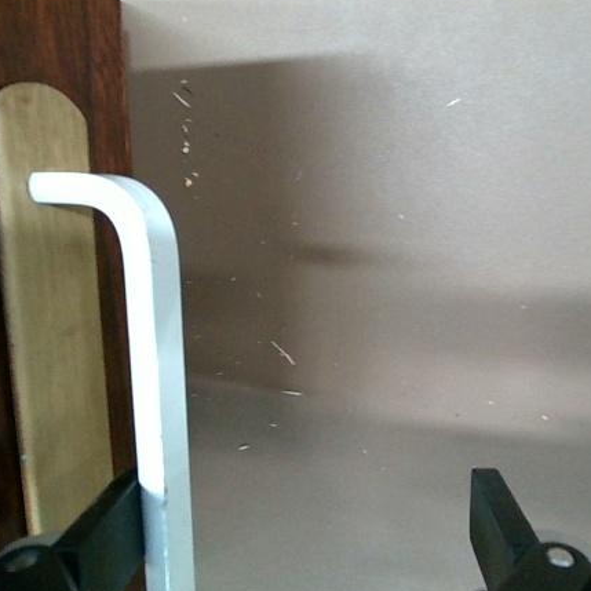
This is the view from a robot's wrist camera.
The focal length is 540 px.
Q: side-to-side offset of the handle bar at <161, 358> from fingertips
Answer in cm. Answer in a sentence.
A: To be in line with the handle bar at <161, 358>, the fingertips should slide 3.4 centimeters to the left.
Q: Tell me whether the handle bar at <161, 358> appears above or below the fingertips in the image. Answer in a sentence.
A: In the image, the handle bar at <161, 358> is above the fingertips.
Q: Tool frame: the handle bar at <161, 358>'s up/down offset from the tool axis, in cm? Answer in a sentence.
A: The up/down offset of the handle bar at <161, 358> from the tool axis, in the end effector's frame, is 4.8 centimeters up.
